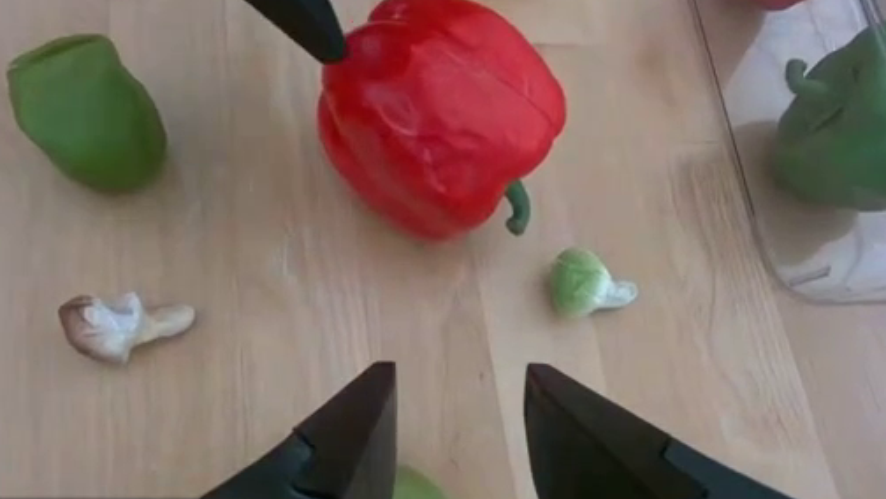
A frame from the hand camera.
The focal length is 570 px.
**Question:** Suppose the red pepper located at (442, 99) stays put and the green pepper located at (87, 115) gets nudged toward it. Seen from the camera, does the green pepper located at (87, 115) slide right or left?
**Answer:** right

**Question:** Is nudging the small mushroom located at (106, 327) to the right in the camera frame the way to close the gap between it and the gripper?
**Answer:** yes

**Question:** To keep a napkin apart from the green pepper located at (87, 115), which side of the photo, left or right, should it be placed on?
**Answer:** right

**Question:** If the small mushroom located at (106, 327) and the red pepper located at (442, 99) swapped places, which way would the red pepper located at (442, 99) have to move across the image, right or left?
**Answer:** left

